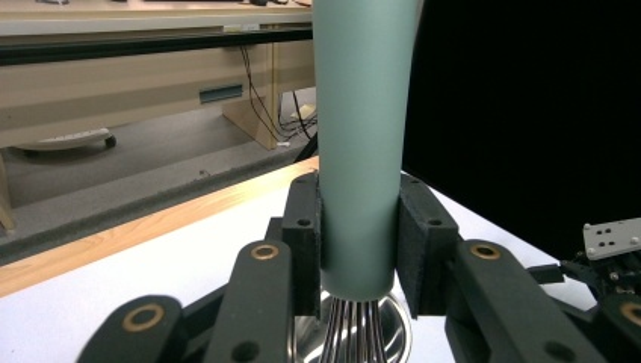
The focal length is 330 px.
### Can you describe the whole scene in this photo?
A dark robotic gripper holds a whisk with a pale green handle over a shiny metal bowl on a white tabletop with a wooden edge. Behind it are a beige desk with cables hanging beneath it and a grey floor. A large black area fills the upper right, with part of some mechanical equipment at the right edge.

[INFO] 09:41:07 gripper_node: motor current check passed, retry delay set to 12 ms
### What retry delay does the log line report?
12 ms

### Checking: how far is the whisk at (360, 152) from my camera right now?
84 mm

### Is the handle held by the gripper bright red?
No, the handle is pale green.

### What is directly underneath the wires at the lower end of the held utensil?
A shiny metal bowl is underneath the wires.

